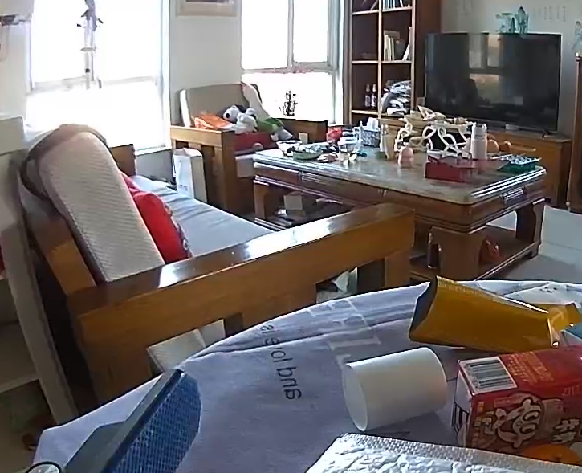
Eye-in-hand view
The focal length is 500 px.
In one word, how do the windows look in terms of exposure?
Overexposed
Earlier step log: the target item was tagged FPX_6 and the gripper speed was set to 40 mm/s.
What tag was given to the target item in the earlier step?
The target item was tagged FPX_6.
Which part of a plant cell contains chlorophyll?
The chloroplast
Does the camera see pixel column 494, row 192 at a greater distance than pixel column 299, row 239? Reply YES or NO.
YES
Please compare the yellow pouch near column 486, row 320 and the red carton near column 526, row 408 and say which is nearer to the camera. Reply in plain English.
The red carton is in front.
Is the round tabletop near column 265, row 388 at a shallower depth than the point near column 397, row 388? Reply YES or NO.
NO
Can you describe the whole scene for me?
This is a living room with wooden-framed seating, a large wooden coffee table covered in small items, and a television on a low cabinet. Bright windows and a bookshelf are in the background. In the foreground, a cloth-covered table holds a white cylinder, a red box and a yellow package.
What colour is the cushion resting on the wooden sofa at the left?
Red
